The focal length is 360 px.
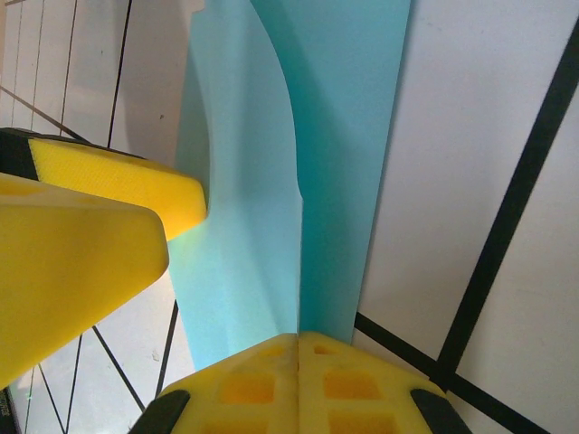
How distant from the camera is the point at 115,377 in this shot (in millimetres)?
190

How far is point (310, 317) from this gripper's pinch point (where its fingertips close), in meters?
0.010

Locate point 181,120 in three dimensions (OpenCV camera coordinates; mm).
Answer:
(-44, -41, 146)

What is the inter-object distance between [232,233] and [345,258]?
0.045 m

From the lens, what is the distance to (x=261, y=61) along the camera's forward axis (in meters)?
0.109

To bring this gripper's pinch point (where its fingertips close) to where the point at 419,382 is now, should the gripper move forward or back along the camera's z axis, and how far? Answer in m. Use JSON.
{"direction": "back", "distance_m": 0.028}

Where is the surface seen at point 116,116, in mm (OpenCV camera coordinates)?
(-94, -57, 194)

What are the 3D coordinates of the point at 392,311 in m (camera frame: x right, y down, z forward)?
(0.023, 0.021, 0.081)

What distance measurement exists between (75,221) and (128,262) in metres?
0.013

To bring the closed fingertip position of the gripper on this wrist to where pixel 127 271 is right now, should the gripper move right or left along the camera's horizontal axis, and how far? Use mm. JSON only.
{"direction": "left", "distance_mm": 35}

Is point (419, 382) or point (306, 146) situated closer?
point (419, 382)

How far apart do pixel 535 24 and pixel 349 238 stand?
0.055m

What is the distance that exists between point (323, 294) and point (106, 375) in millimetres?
167

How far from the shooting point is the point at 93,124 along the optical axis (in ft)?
0.715

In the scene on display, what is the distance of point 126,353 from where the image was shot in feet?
0.593

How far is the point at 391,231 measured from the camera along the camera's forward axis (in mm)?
82

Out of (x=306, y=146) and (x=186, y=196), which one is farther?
(x=186, y=196)

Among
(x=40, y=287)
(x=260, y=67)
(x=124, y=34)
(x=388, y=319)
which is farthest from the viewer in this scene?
(x=124, y=34)

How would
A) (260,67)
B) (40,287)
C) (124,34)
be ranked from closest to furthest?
1. (40,287)
2. (260,67)
3. (124,34)

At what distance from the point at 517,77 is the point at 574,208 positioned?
2.6 centimetres

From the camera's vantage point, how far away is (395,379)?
0.066 m

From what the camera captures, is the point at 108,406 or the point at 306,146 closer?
the point at 306,146

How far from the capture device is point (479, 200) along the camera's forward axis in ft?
0.226

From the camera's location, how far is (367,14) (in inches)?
3.38

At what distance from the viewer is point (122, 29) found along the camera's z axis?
0.624 feet

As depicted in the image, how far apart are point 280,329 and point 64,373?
0.757 feet

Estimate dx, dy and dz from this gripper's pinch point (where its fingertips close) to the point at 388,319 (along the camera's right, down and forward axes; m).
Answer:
(0.021, -0.012, -0.011)
